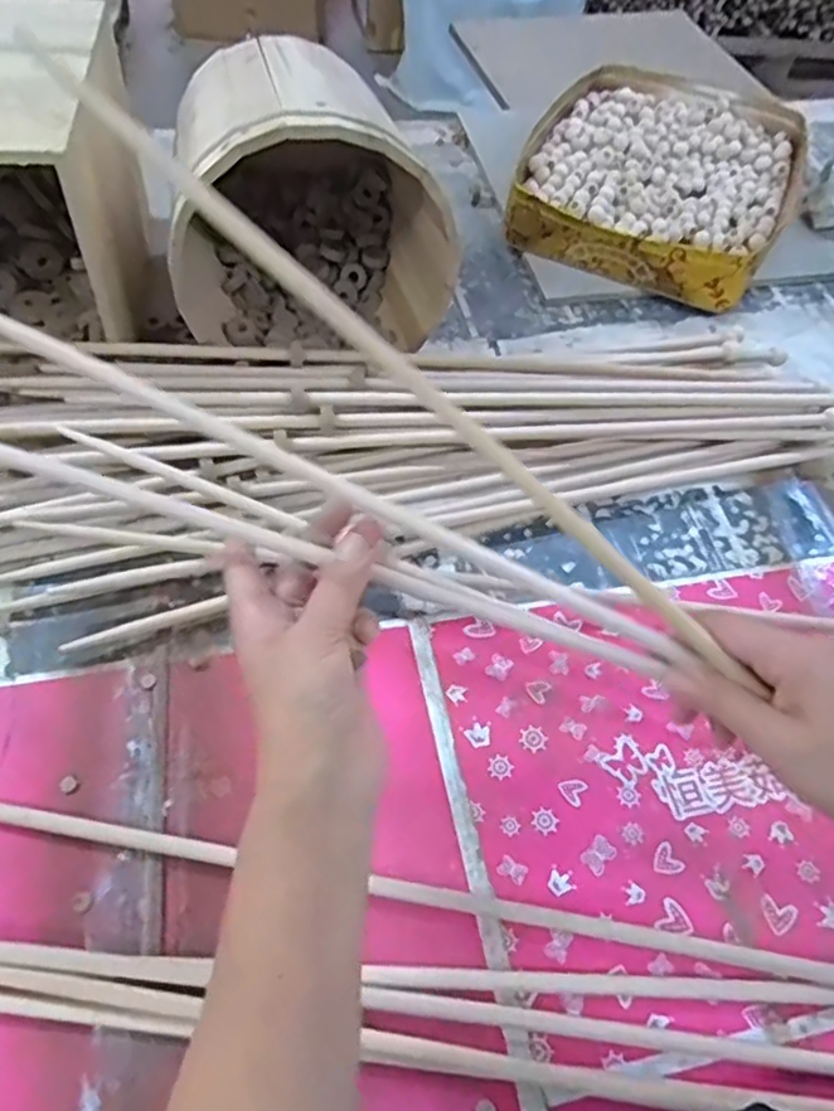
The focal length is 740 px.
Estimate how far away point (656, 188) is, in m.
0.846
